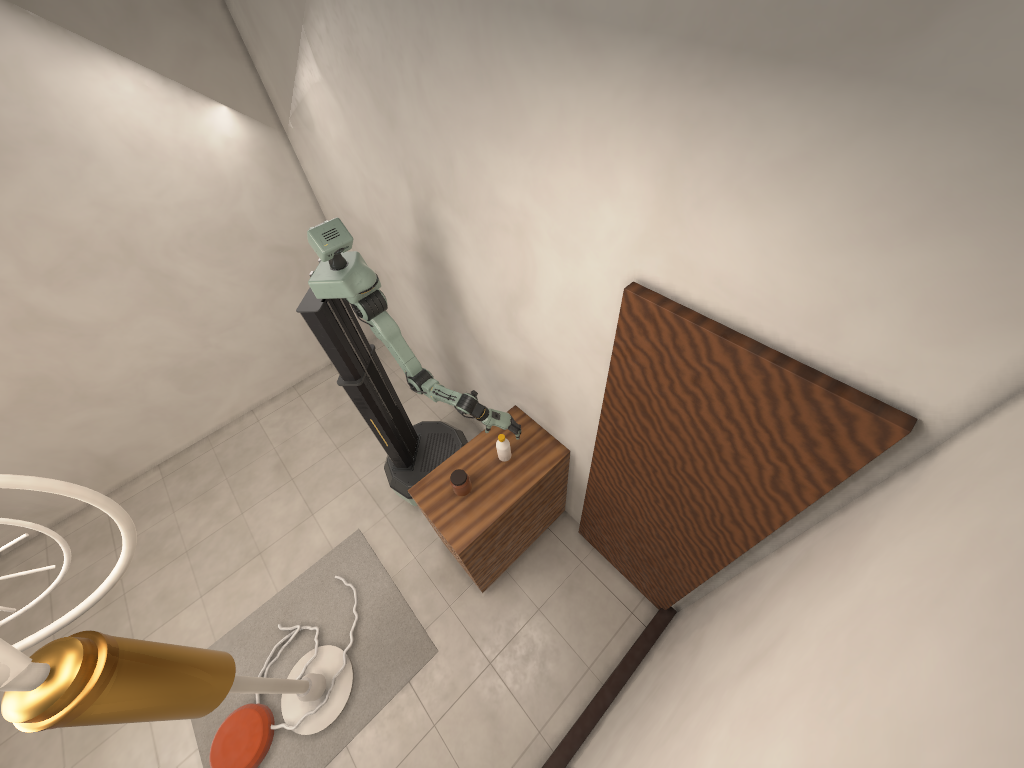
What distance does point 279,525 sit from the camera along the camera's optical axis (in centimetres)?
255.5

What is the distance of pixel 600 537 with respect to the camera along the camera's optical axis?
2.13 metres

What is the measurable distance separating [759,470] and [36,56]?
3.20 meters

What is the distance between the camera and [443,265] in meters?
1.76

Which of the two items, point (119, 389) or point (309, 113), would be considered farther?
point (119, 389)

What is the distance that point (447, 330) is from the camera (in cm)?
221.3

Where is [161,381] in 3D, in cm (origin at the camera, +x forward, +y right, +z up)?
(264.0, -242.1, 1.7)

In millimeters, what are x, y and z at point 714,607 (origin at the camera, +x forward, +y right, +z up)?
(1338, 709, -783)

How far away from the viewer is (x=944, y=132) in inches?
18.76

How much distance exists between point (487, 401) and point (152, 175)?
86.99 inches

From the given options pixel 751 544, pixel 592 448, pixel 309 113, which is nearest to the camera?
pixel 751 544

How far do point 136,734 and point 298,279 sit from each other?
2744 mm

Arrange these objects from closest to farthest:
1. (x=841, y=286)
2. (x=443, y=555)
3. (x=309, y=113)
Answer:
(x=841, y=286) → (x=309, y=113) → (x=443, y=555)

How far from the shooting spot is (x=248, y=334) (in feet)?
9.39

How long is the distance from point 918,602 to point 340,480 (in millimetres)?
2886

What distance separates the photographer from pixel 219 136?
217.1cm

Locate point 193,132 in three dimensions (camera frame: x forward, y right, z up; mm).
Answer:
(2092, -1744, 1377)

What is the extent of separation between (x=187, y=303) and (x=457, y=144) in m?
2.36

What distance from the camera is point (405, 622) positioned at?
2.14 m

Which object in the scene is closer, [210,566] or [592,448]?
[592,448]

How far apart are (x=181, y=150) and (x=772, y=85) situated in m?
2.81

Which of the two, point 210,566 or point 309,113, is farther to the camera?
point 210,566

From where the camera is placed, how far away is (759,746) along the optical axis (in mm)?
510
